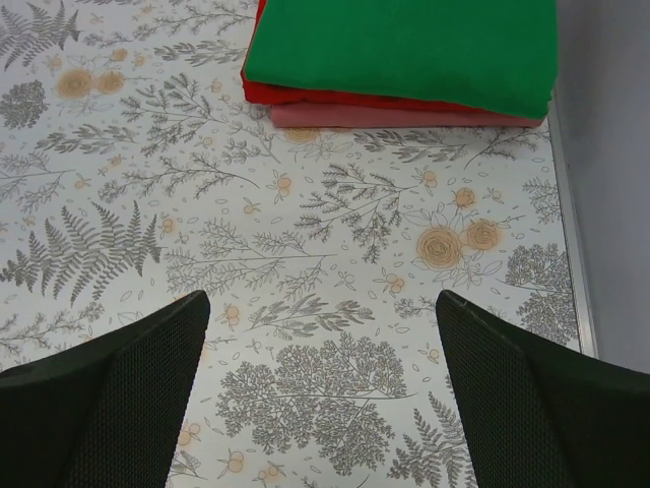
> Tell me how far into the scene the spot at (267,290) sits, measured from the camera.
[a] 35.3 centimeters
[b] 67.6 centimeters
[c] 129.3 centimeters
a
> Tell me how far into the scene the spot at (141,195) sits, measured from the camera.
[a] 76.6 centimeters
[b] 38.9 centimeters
b
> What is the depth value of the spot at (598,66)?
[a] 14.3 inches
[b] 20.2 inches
a
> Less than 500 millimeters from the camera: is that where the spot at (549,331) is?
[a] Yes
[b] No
a
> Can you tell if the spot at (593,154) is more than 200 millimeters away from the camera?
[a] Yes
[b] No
a
